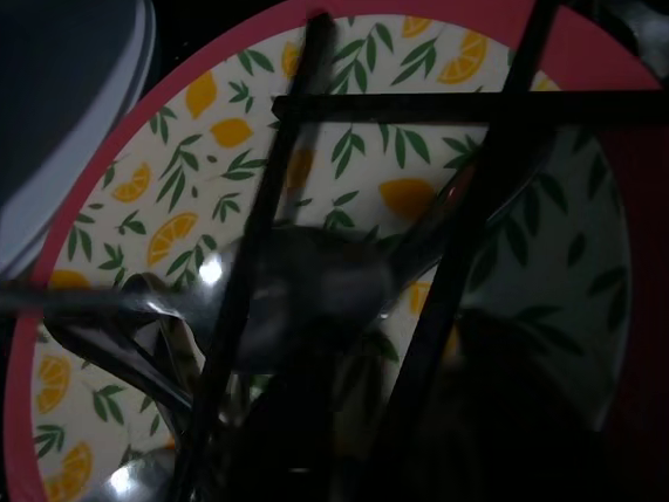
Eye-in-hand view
Operator: Tell me: the spot at pixel (x=21, y=426) or the spot at pixel (x=557, y=28), which is nearer the camera? Use a full sentence.
Robot: Measured from the camera, the closer of the spot at pixel (x=21, y=426) and the spot at pixel (x=557, y=28) is the spot at pixel (x=557, y=28).
Operator: Estimate depth: the spot at pixel (x=463, y=13). I need it in centimeters. Use a full sentence.
Robot: In this image, the depth of the spot at pixel (x=463, y=13) is roughly 14.4 cm.
Operator: What distance separates the spot at pixel (x=557, y=28) from the spot at pixel (x=312, y=123)? I need it in centimeters. Use a full sentence.
Robot: In the real scene, the spot at pixel (x=557, y=28) and the spot at pixel (x=312, y=123) are separated by 7.9 cm, point to point.
Operator: What's the camera depth reading for the spot at pixel (x=212, y=165)? I need it in centimeters. Use a full sentence.
Robot: The range from the camera to the spot at pixel (x=212, y=165) is 18.0 cm.
Operator: Of the two, the spot at pixel (x=586, y=20) and the spot at pixel (x=312, y=123), which is closest to the camera? Use a full sentence.
Robot: When the spot at pixel (x=586, y=20) and the spot at pixel (x=312, y=123) are compared by distance to the camera, the closer is the spot at pixel (x=586, y=20).
Operator: What's the z-distance of the spot at pixel (x=95, y=481) from the camera? I need it in centimeters. Use a full sentence.
Robot: From the viewpoint of this photo, the spot at pixel (x=95, y=481) is 13.9 cm away.
Operator: Give me the direct distance from the spot at pixel (x=21, y=426) to the spot at pixel (x=586, y=20). I need it in centimeters. Use a full sentence.
Robot: The spot at pixel (x=586, y=20) lies at a distance from the spot at pixel (x=21, y=426) of about 21.3 cm.
Operator: From the spot at pixel (x=95, y=481), how far is the spot at pixel (x=463, y=13)? I need it in centimeters. Use a full sentence.
Robot: The real-world distance between the spot at pixel (x=95, y=481) and the spot at pixel (x=463, y=13) is approximately 17.8 cm.
